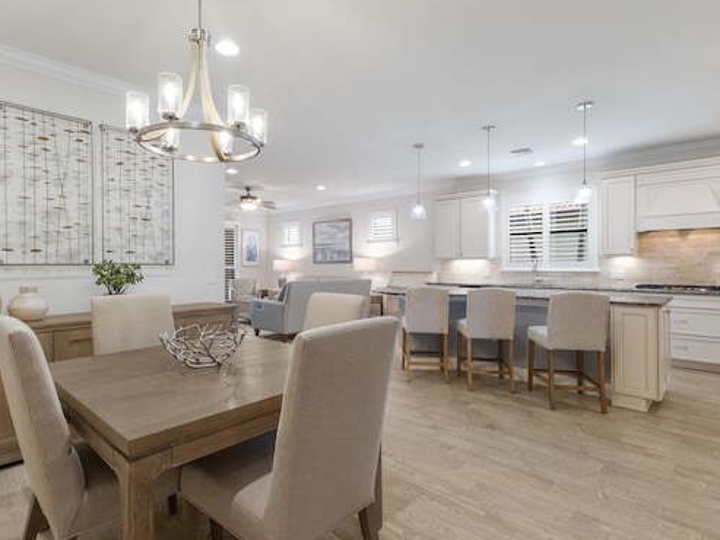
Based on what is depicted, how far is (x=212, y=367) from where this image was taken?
176cm

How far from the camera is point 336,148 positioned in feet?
16.6

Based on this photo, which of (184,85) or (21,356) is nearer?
(21,356)

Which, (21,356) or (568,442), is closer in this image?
(21,356)

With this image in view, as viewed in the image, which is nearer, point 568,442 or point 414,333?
point 568,442

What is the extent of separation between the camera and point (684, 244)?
5.23m

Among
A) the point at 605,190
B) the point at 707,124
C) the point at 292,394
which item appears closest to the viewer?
the point at 292,394

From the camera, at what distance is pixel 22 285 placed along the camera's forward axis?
268 centimetres

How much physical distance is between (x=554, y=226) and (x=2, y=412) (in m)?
6.38

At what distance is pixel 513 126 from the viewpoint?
4348 mm

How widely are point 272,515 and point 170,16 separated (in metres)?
2.65

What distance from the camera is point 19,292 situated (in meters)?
2.55

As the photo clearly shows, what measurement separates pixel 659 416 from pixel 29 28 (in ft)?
17.2

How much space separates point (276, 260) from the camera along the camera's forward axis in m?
9.55

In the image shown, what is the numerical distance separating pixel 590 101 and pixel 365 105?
6.53 feet

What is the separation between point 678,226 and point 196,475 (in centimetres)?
567

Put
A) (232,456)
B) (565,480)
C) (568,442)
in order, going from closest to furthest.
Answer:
(232,456), (565,480), (568,442)

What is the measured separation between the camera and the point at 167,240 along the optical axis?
3479 millimetres

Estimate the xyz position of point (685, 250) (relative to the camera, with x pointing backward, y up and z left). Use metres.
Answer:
(-5.22, 0.24, -3.95)

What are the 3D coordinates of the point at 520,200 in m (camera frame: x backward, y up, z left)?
(-6.40, 1.07, -2.44)

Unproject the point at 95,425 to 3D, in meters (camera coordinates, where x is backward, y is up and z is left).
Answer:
(-1.19, -0.48, 0.82)

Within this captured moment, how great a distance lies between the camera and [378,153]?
534cm

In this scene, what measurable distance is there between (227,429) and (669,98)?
4437 millimetres
